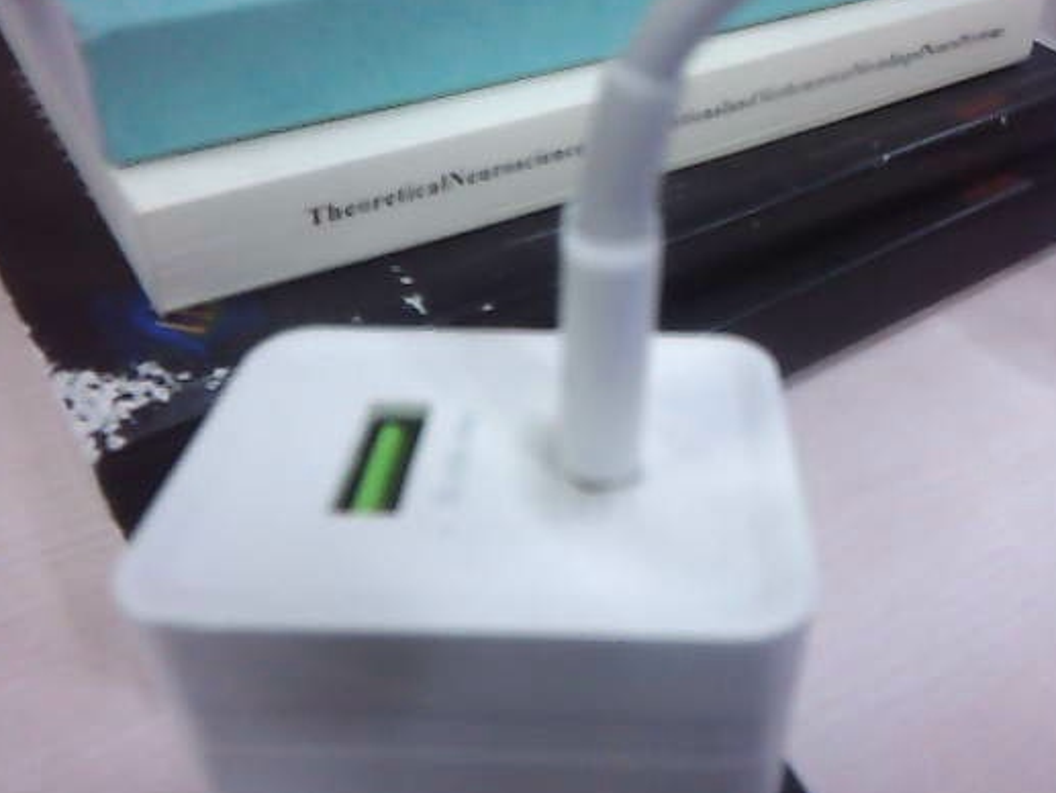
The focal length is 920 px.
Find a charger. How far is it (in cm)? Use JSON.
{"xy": [483, 571], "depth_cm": 6.4}
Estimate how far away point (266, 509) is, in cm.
6.8
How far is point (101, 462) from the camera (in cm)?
13.8
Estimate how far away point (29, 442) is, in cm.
18.9
